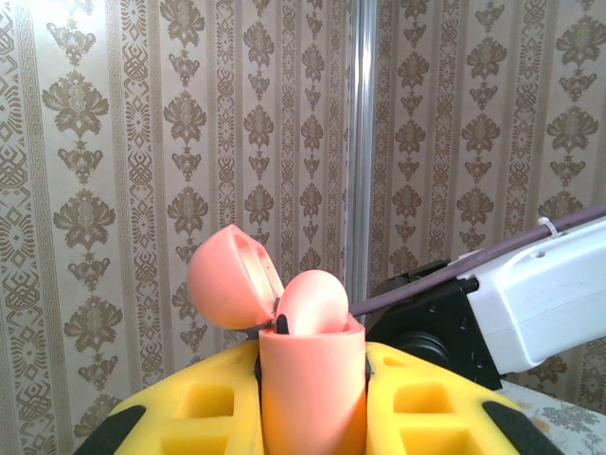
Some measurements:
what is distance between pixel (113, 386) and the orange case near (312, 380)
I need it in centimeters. roughly 53.8 cm
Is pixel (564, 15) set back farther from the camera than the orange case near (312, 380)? yep
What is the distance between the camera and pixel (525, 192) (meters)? Looks like 0.645 m.
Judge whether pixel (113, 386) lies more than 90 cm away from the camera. nope
